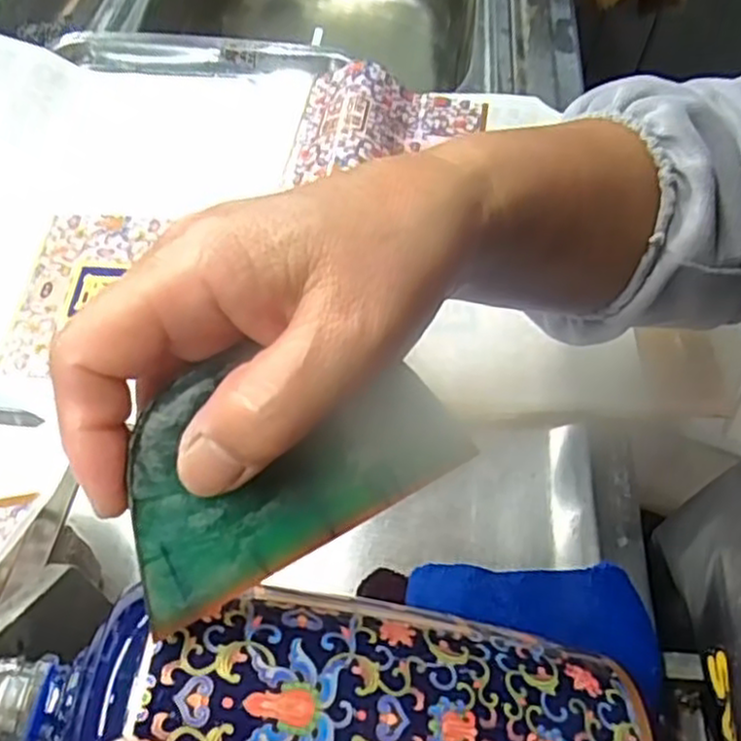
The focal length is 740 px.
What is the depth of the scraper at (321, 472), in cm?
19.8
